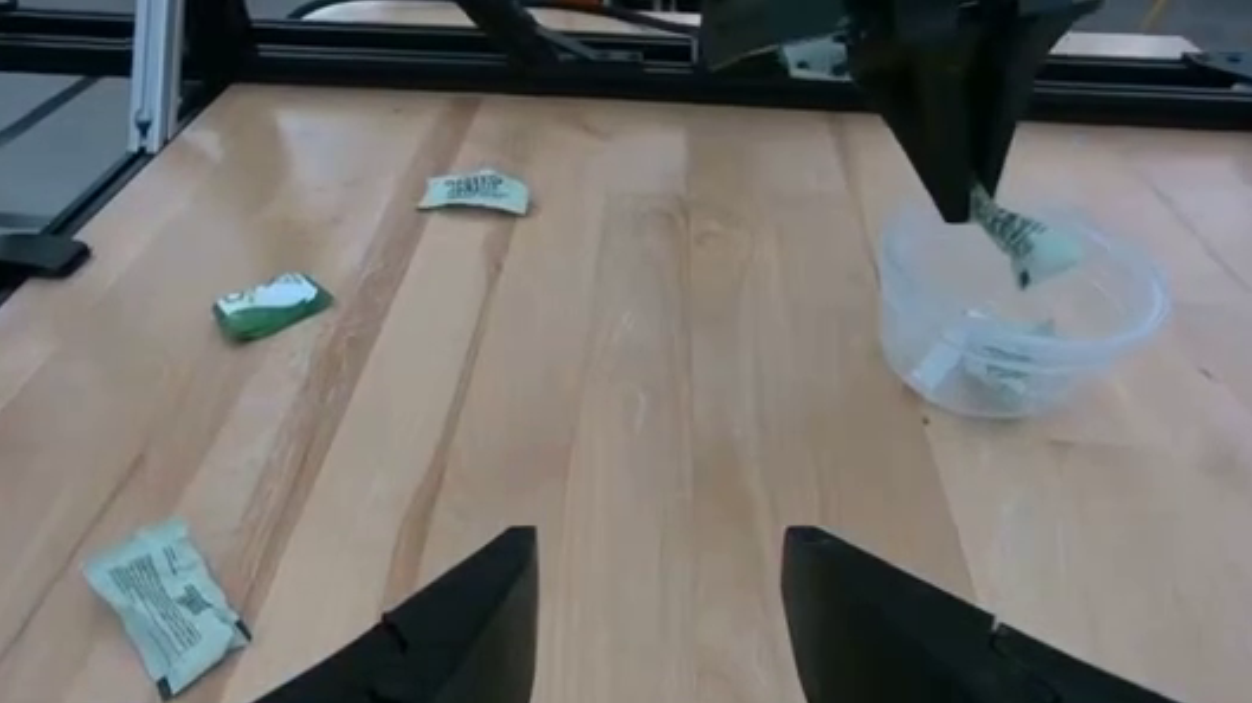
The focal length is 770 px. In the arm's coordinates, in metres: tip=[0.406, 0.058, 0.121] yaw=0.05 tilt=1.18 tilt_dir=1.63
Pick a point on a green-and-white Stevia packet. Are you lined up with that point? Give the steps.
Green-and-white Stevia packet: at (481, 188)
Spot straight below the gripper: below the picture
Gap right in the picture ≈ -0.071 m
Gap up in the picture ≈ 0.338 m
Picture right, in the arm's axes = (cos(yaw), sin(yaw)) = (cos(0.05), sin(0.05)) = (0.999, 0.050)
Picture up, in the arm's axes = (-sin(yaw), cos(yaw)) = (-0.050, 0.999)
Move = gap right · picture right + gap up · picture up = -0.071 · (0.999, 0.050) + 0.338 · (-0.050, 0.999) = (-0.088, 0.334) m
Goal = tip + move = (0.406, 0.058) + (-0.088, 0.334) = (0.318, 0.392) m
Distance to move = √((-0.088)² + 0.334²) = 0.345 m
Lined up (within 0.02 m)? 0.345 ≥ 0.02, so no
